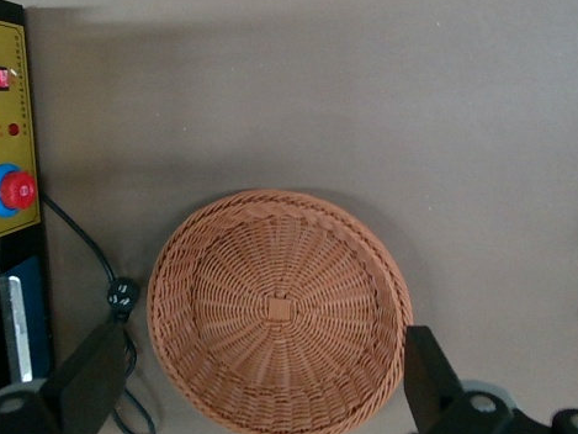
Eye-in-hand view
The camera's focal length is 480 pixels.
The distance separating the basket at pixel (x=277, y=247) from the fingertips is 38cm.
